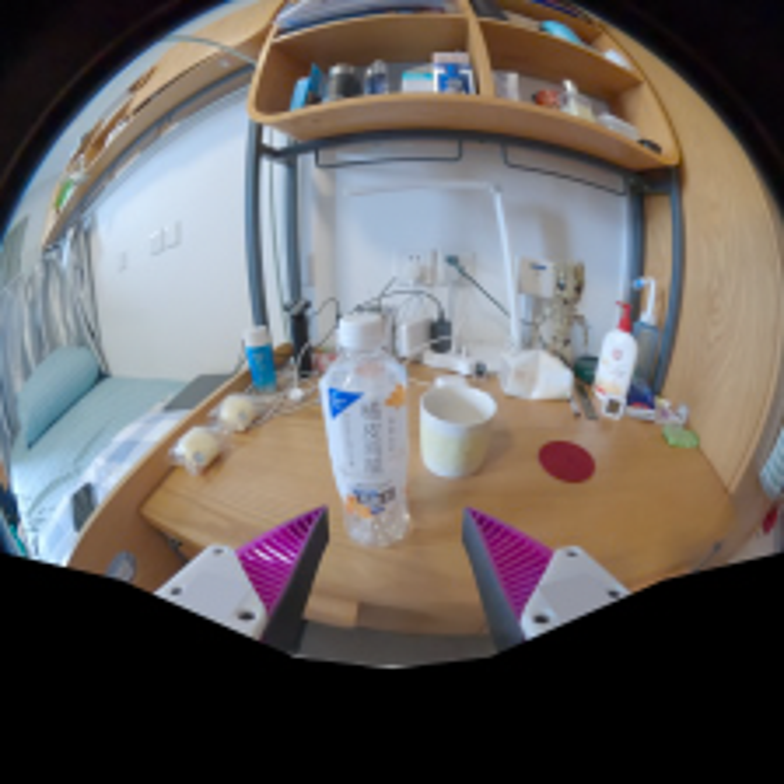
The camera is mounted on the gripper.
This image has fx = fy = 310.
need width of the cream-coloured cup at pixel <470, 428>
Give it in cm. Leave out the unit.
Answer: 7.1
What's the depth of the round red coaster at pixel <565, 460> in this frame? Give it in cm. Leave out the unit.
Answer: 35.5
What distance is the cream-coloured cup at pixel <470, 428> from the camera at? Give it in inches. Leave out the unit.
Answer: 12.0
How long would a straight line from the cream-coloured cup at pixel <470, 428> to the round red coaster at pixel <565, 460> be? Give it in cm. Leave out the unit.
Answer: 16.7
